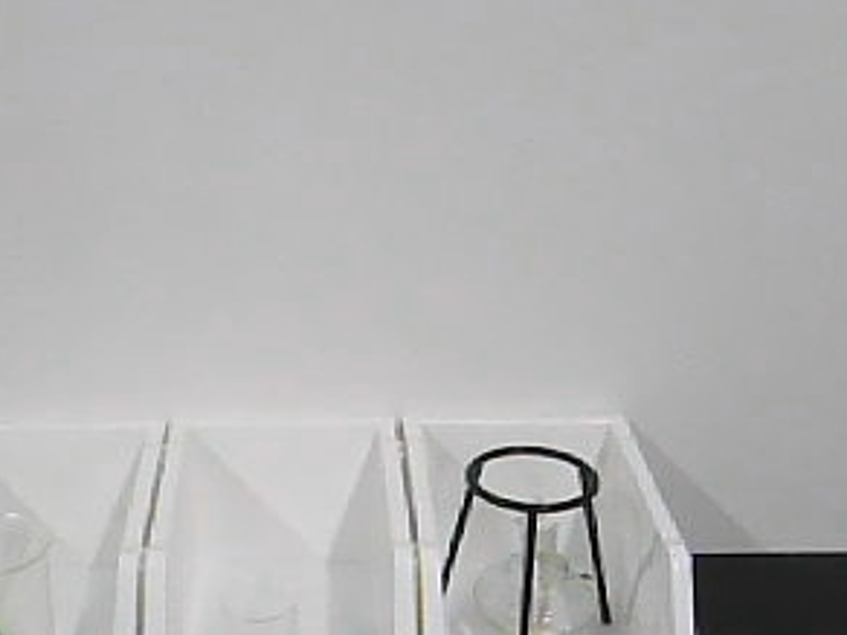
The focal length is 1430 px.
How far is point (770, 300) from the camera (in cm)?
95.1
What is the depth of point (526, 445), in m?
0.975
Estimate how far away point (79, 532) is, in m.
0.993
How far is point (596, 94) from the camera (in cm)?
89.3
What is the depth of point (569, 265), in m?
0.937
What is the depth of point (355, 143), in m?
0.905
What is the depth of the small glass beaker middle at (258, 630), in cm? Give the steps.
Physical size ≈ 5.1 cm
Endpoints: (219, 630), (297, 630)
Size in pixels = 297 - 219 = 78 px
Distance from the camera = focal length · physical size / size in pixels = 1430 · 5.1 / 78 = 93.5 cm
